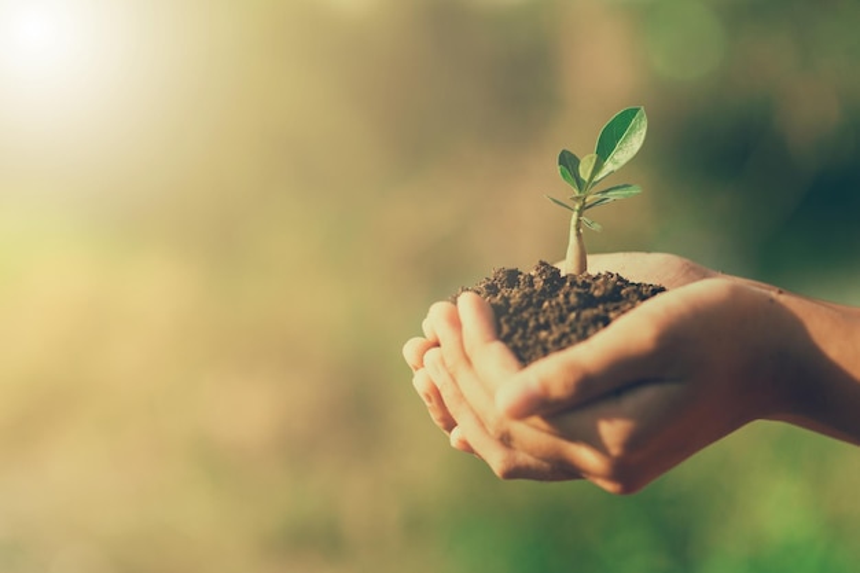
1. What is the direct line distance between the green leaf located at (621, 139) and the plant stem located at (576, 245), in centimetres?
About 5 centimetres.
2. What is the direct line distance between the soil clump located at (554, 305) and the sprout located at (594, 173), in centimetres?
About 8 centimetres.
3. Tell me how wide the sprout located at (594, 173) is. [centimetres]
About 4 centimetres, judging by the image.
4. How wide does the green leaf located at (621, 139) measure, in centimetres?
I'd estimate 2 centimetres.
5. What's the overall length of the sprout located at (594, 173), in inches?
3 inches end to end.
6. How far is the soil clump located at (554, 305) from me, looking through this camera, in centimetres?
The camera is 57 centimetres from the soil clump located at (554, 305).
